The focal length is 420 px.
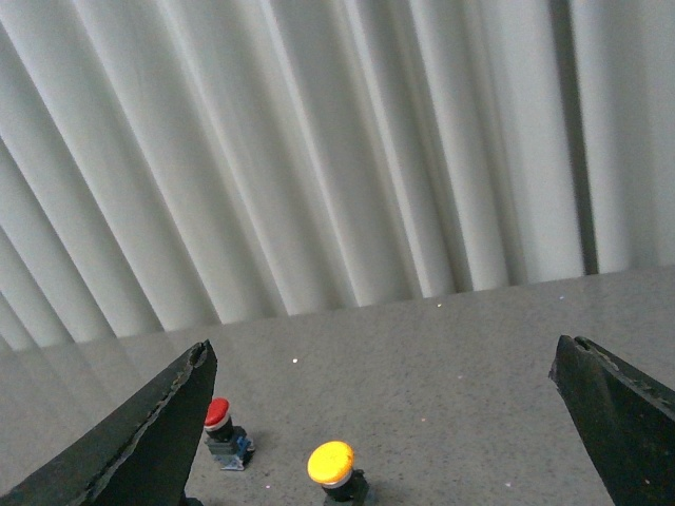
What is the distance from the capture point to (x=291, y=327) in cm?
72.5

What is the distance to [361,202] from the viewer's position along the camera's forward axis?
0.669m

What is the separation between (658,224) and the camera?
57.2 centimetres

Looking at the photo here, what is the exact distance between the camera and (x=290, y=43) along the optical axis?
0.566m

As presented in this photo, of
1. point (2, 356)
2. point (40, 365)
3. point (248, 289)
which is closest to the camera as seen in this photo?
point (248, 289)

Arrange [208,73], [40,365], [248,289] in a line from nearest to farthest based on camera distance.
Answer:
[208,73] → [248,289] → [40,365]

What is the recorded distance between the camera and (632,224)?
57.1 cm

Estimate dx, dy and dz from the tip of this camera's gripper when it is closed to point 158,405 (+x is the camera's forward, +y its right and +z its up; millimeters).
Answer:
(-26, -40, -4)

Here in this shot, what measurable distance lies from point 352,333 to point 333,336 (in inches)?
1.25

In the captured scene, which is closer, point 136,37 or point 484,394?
point 484,394

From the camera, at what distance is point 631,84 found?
508mm

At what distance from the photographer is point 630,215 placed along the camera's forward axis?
0.567 meters

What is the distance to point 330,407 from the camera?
0.506 meters

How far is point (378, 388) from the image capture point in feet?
1.681

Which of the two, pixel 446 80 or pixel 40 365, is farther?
pixel 40 365

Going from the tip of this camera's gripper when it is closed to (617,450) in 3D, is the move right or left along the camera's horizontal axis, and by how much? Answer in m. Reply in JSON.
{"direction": "right", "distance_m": 0.046}

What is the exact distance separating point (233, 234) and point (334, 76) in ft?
1.080

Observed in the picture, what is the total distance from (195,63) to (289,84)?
0.143 metres

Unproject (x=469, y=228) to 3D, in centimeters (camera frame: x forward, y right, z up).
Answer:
(63.0, 19.8, 4.5)

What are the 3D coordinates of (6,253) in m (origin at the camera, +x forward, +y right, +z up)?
(0.885, -0.705, 0.010)

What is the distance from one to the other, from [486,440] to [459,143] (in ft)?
1.251

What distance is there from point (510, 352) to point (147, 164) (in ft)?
2.129

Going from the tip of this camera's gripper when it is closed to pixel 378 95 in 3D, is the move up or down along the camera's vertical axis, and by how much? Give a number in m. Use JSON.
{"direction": "up", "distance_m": 0.245}

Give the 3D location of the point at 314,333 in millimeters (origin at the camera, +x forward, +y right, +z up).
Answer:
(678, -37, -122)

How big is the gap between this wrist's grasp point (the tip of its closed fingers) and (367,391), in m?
0.435

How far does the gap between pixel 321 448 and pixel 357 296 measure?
0.392 meters

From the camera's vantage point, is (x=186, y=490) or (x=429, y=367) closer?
(x=186, y=490)
